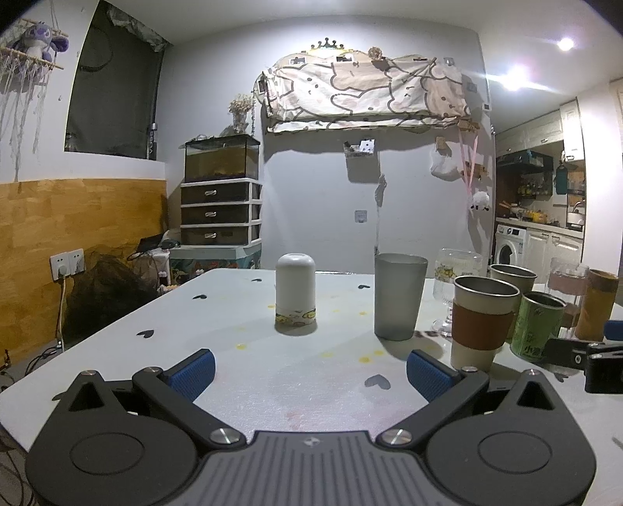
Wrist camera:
Coming at the upside-down cup from the same side as the tumbler: is that the left or right in the camera image?

Right

Taking error as where the robot ended minus where it should be, in image x increasing rightward: if it should be at the upside-down cup but ended at the tumbler, is the error negative or positive?

Positive

